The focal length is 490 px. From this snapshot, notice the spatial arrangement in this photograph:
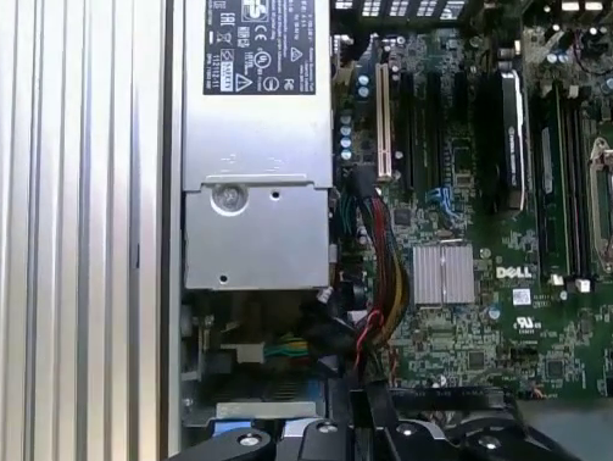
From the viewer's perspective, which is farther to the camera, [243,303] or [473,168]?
[473,168]

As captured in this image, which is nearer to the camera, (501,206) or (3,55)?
(501,206)

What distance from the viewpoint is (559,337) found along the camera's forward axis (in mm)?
346

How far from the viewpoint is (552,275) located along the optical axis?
1.096 feet

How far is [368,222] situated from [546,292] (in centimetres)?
16.1

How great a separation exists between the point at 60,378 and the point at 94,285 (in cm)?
7.4

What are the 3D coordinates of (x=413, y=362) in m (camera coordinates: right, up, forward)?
(0.078, -0.096, 0.344)

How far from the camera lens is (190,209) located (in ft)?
0.690

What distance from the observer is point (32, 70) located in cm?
39.7

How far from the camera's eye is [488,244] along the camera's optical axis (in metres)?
0.354

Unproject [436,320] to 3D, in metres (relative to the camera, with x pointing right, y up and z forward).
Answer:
(0.095, -0.065, 0.347)

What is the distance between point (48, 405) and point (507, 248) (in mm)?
363

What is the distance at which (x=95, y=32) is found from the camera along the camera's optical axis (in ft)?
1.322

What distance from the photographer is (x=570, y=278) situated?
33.5 cm

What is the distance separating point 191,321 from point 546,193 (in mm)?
266

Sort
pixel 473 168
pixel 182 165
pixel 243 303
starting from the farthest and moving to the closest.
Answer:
pixel 473 168 > pixel 243 303 > pixel 182 165

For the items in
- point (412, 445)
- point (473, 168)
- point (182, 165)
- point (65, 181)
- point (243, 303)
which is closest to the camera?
point (412, 445)

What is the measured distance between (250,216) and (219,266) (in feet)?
0.083

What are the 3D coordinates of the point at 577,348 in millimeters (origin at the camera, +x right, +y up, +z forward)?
(200, -87, 346)

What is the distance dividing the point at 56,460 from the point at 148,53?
1.063ft

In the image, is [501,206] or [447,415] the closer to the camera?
[501,206]

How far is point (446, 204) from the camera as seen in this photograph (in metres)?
0.343

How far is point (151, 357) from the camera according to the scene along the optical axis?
36.6 centimetres
